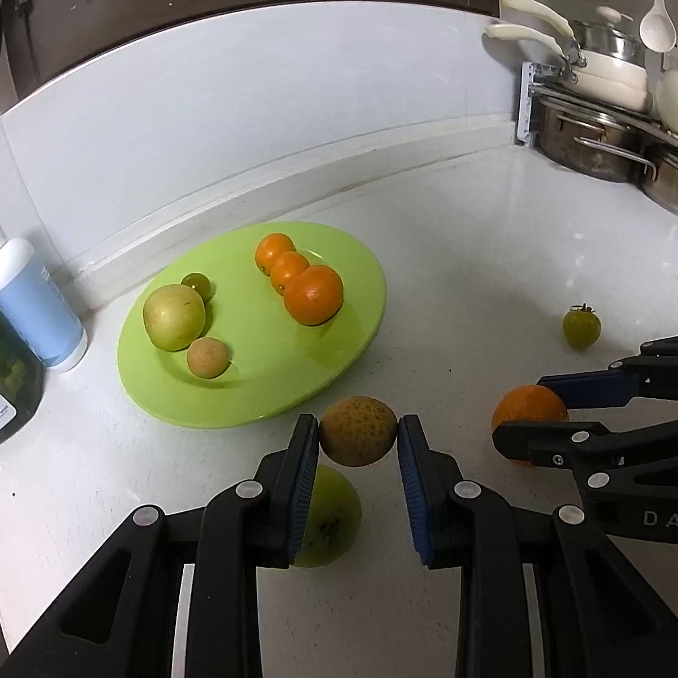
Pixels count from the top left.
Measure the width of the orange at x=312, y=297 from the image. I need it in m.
0.042 m
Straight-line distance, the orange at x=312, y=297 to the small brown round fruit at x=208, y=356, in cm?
7.9 cm
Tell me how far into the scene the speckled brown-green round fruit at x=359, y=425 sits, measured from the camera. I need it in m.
0.114 m
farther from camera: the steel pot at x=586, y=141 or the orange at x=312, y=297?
the steel pot
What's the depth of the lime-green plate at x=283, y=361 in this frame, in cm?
23.0 cm
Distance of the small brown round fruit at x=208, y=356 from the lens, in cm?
21.3 cm
